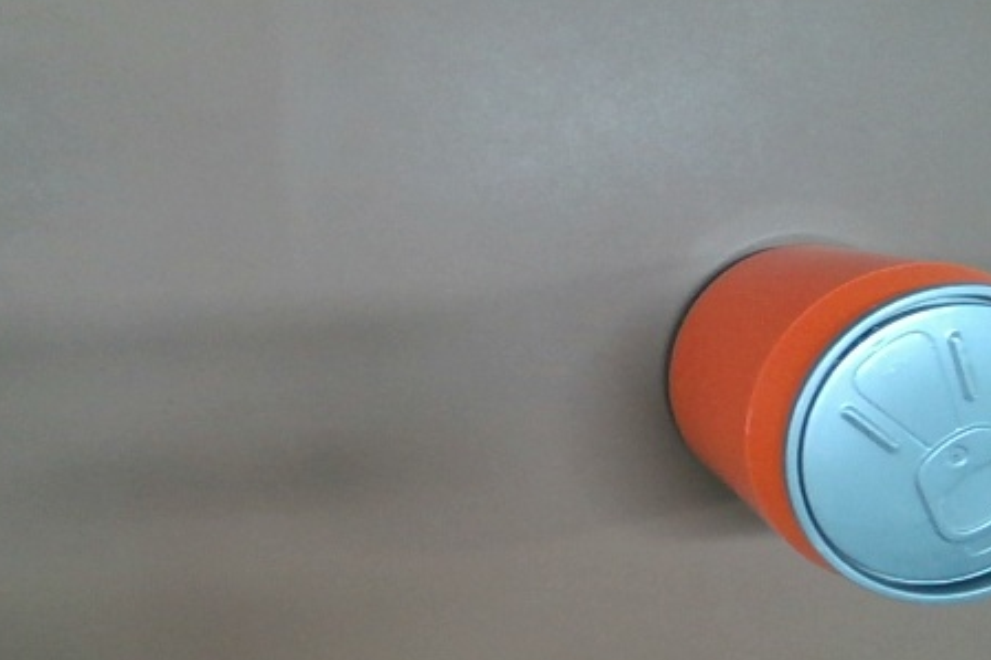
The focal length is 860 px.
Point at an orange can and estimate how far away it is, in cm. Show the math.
Location: (912, 416)
Endpoints: (816, 562), (964, 266)
Size in pixels = sqrt((964 - 816)**2 + (562 - 266)**2) = 331 px
Actual size ~ 16.4 cm
Distance = focal length * actual size / size in pixels = 860 * 16.4 / 331 = 42.6 cm
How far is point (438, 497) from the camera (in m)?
0.637
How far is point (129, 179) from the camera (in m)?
0.587
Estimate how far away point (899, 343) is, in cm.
41.2
